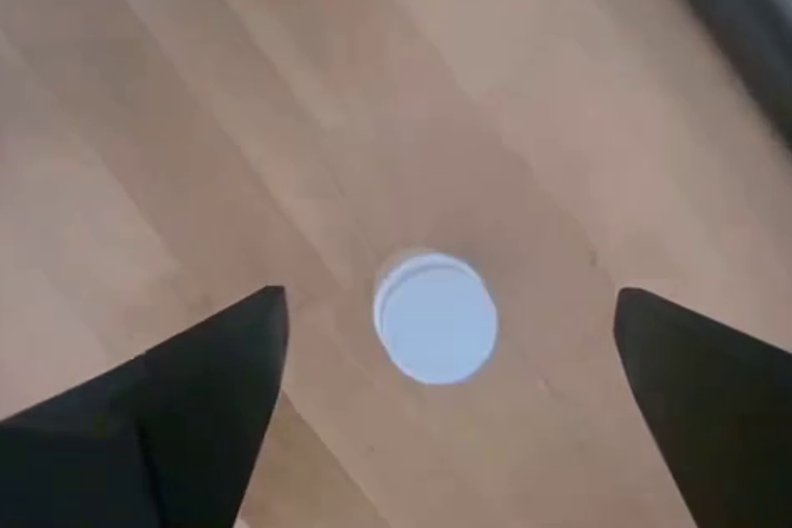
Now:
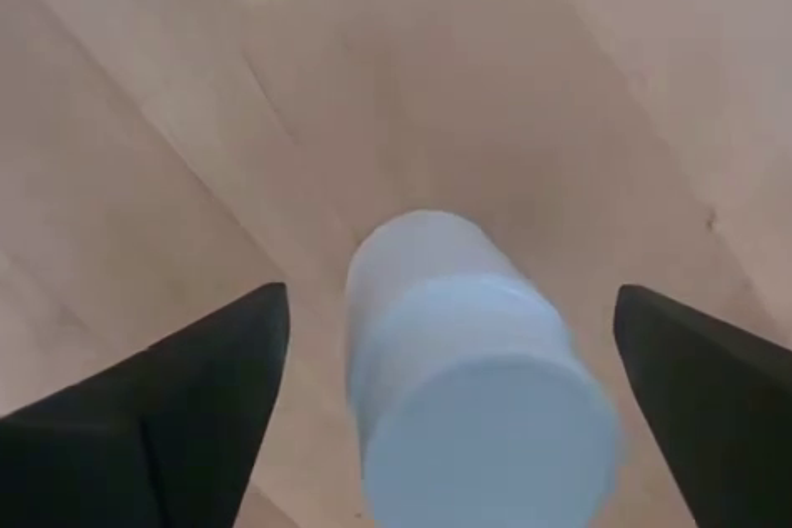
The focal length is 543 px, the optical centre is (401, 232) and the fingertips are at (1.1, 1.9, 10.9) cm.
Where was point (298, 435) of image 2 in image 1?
[335, 383]
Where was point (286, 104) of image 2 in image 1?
[344, 182]
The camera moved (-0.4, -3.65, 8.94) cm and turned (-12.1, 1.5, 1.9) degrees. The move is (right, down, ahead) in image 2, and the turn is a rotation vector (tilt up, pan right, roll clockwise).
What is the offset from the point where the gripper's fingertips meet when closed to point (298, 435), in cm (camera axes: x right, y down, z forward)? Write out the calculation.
Same point in image 1: (335, 383)
Lens distortion: small
Without the rotation = (335, 383) rotated by (12.1, -1.5, -1.9) degrees = (326, 267)
Shift in y = 267 − 435 = -168 px
Pixels from centre = 267 − 232 = 35 px
Depth = (focal length × move down − pixels from centre × move ahead) ÷ shift = (543 × (-3.65) − 35 × 8.94) ÷ (-168) = (-1981.95 − 312.9) ÷ (-168) = -2294.85 ÷ (-168) = 13.7 cm
Right of the camera = (x − centre x) × depth ÷ focal length = (298 − 401) × 13.7 ÷ 543 = -2.6 cm
Down from the camera = (y − centre y) × depth ÷ focal length = (435 − 232) × 13.7 ÷ 543 = 5.1 cm
From the fingertips = (right, down, depth) − fingertips = (-2.6, 5.1, 13.7) − (1.1, 1.9, 10.9) = (-3.7, 3.2, 2.8) cm
Between the fingers? no
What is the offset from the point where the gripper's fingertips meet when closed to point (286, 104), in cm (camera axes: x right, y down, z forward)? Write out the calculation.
Same point in image 1: (344, 182)
Lens distortion: small
Without the rotation = (344, 182) rotated by (12.1, -1.5, -1.9) degrees = (323, 64)
Shift in y = 64 − 104 = -40 px
Pixels from centre = 64 − 232 = -168 px
Depth = (focal length × move down − pixels from centre × move ahead) ÷ shift = (543 × (-3.65) − (-168) × 8.94) ÷ (-40) = (-1981.95 − (-1501.92)) ÷ (-40) = -480.03 ÷ (-40) = 12.0 cm
Right of the camera = (x − centre x) × depth ÷ focal length = (286 − 401) × 12.0 ÷ 543 = -2.5 cm
Down from the camera = (y − centre y) × depth ÷ focal length = (104 − 232) × 12.0 ÷ 543 = -2.8 cm
From the fingertips = (right, down, depth) − fingertips = (-2.5, -2.8, 12.0) − (1.1, 1.9, 10.9) = (-3.6, -4.7, 1.1) cm
Between the fingers? no
